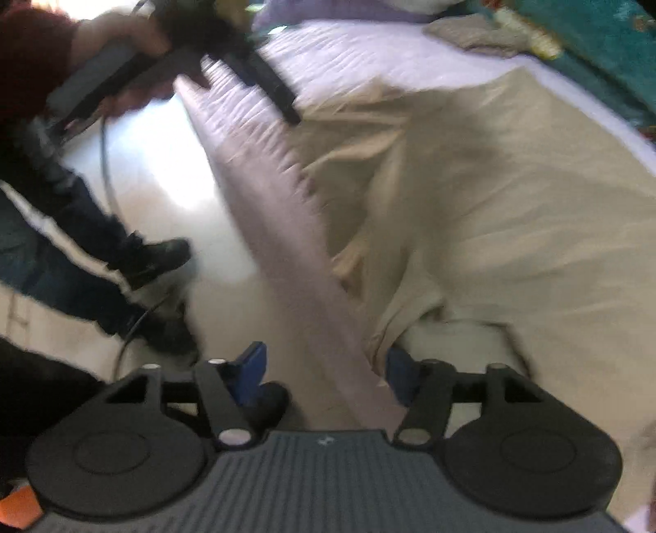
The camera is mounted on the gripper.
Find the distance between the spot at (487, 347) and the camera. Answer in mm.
199 millimeters

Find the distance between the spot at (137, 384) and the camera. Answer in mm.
76 millimeters

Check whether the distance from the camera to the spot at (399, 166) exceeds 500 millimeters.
no

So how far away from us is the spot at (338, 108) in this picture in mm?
334 millimeters

